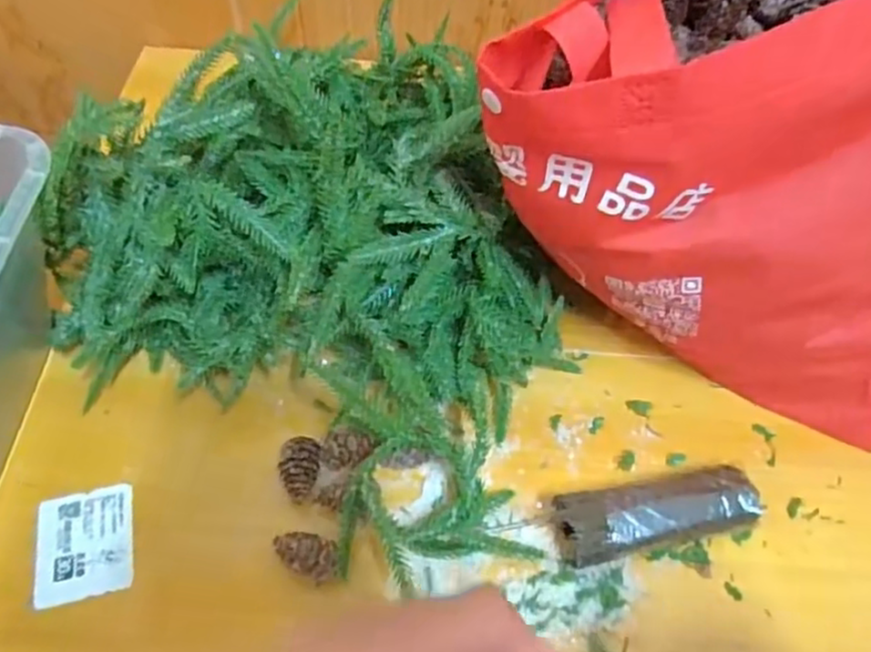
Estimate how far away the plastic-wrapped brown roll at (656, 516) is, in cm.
37.6
